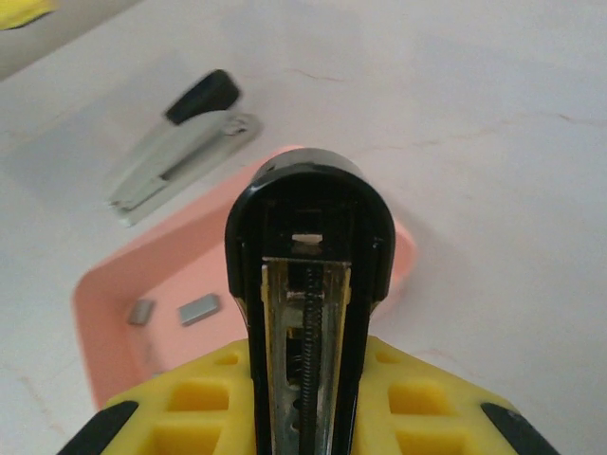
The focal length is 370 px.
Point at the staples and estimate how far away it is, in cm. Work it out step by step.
Position in the image: (200, 309)
Opposite edges: (179, 318), (219, 300)
Span in the image = √((219 − 179)² + (318 − 300)²) = 44 px
True span ≈ 2.8 cm
Depth = focal length × true span ÷ span in the image = 370 × 2.8 ÷ 44 = 23.5 cm
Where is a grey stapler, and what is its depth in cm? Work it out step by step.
Position in the image: (175, 153)
Opposite edges: (107, 197), (237, 102)
Span in the image = √((237 − 107)² + (197 − 102)²) = 161 px
True span ≈ 13.2 cm
Depth = focal length × true span ÷ span in the image = 370 × 13.2 ÷ 161 = 30.3 cm
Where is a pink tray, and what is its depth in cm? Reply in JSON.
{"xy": [105, 285], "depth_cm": 24.3}
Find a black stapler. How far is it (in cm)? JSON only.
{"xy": [308, 209], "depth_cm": 5.8}
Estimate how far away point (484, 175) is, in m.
0.264
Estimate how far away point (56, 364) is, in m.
0.251
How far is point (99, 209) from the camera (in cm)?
33.6
